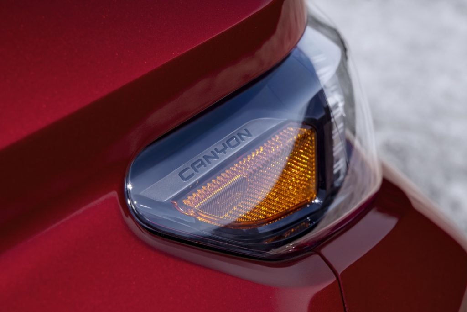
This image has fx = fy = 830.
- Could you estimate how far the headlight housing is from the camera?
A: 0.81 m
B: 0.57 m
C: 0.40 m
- A
